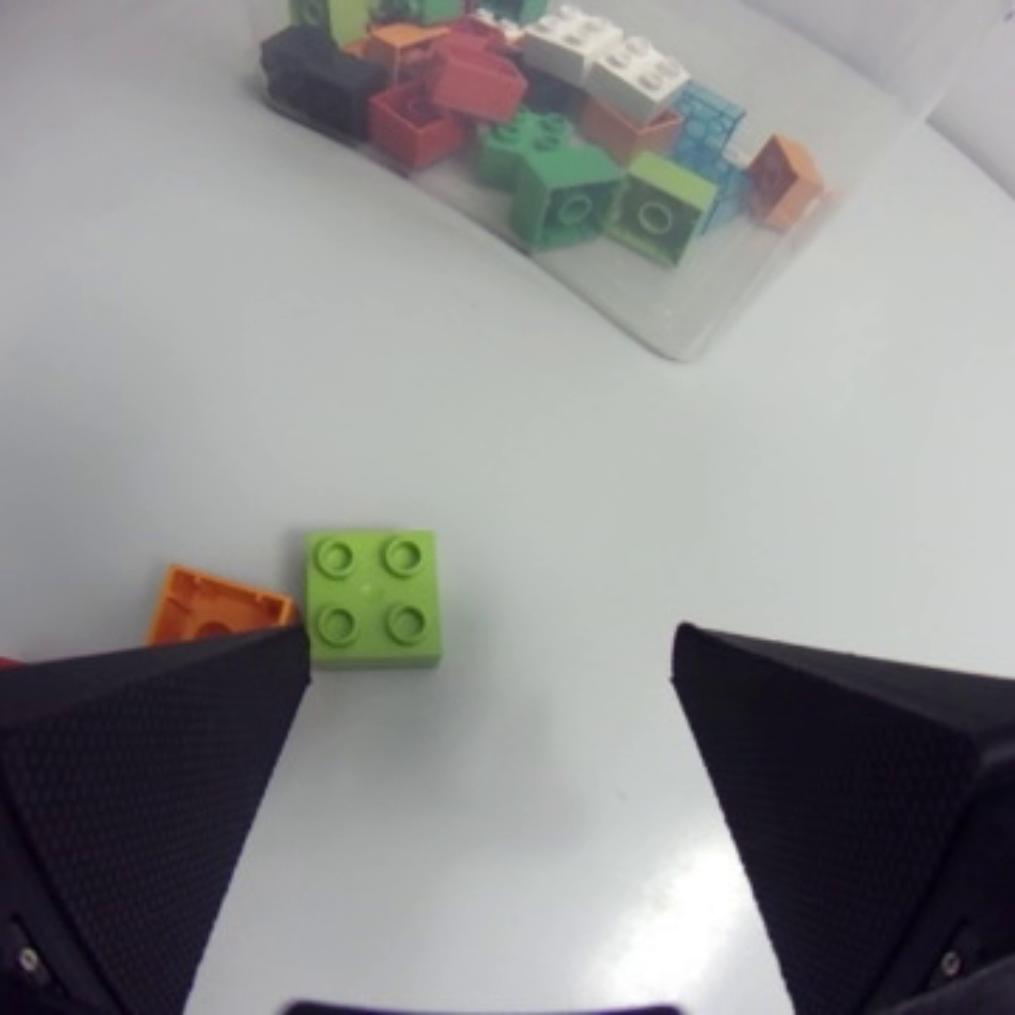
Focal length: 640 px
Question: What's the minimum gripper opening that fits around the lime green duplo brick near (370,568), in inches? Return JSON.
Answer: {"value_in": 1.2}

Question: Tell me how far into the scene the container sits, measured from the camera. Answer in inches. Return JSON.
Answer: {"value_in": 3.9}

